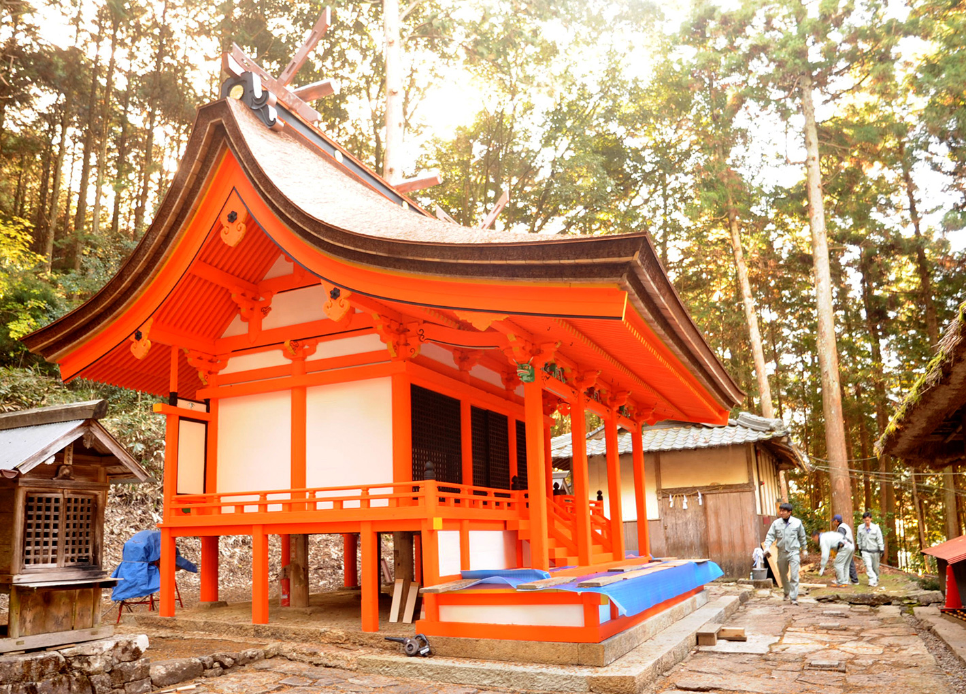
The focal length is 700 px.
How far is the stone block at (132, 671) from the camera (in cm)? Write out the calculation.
Edge pixels: (110, 677), (149, 665)
Actual span ≈ 33.9 cm
Span in pixels = √((149 − 110)² + (677 − 665)²) = 41 px
Depth = focal length × actual span ÷ span in pixels = 700 × 33.9 ÷ 41 = 578.8 cm
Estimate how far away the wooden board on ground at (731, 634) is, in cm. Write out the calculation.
Edge pixels: (716, 634), (747, 635)
Actual span ≈ 37.3 cm
Span in pixels = √((747 − 716)² + (635 − 634)²) = 31 px
Depth = focal length × actual span ÷ span in pixels = 700 × 37.3 ÷ 31 = 842.3 cm
